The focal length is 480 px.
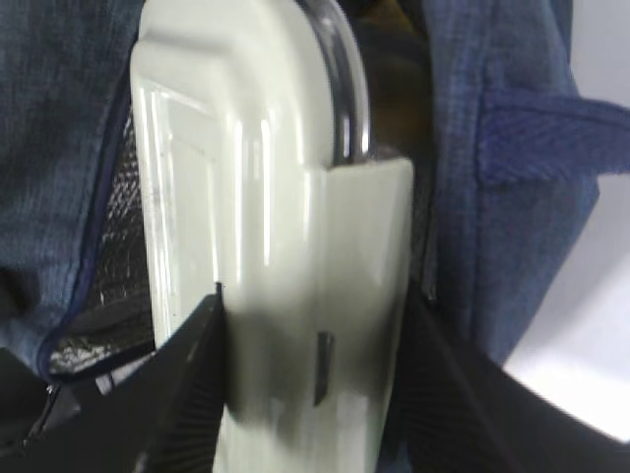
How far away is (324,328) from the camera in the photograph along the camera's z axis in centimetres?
9.3

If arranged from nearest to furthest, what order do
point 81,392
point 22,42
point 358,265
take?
point 358,265 < point 22,42 < point 81,392

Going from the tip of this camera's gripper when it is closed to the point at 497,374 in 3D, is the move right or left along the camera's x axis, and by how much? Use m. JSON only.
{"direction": "right", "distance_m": 0.031}

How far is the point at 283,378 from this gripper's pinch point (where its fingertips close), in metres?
0.026

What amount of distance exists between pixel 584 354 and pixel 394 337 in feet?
0.463

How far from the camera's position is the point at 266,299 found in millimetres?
93

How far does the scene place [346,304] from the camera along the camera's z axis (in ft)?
0.304

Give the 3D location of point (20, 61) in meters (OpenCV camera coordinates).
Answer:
(-0.088, -0.047, 0.144)

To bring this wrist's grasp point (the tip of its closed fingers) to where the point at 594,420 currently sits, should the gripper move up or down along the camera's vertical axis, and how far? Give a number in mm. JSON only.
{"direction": "down", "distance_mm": 58}

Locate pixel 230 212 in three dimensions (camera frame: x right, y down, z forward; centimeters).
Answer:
(-1.7, -0.1, 9.5)

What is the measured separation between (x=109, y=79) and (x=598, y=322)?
20.8 cm

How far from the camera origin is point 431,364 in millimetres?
87

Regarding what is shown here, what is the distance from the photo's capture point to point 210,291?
0.118 meters

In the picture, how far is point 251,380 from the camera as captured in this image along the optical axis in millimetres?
101

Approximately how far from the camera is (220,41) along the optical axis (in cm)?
9.8

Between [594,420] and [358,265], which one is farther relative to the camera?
[594,420]

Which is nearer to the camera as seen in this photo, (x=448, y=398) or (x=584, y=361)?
(x=448, y=398)

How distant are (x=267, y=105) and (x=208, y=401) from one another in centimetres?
5.6

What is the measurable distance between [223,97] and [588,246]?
172 millimetres

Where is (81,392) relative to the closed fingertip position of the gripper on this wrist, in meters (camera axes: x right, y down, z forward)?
(-0.212, 0.132, 0.319)

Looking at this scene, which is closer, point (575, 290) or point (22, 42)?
point (22, 42)

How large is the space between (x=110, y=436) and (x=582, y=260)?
0.638 ft

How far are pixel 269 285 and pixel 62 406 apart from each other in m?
0.446

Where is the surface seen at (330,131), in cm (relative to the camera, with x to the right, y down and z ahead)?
(0.2, -1.5, 8.6)

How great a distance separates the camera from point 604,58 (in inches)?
8.02

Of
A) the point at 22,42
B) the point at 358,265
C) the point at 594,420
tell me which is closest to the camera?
the point at 358,265

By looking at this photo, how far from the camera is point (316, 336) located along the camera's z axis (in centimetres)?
9.3
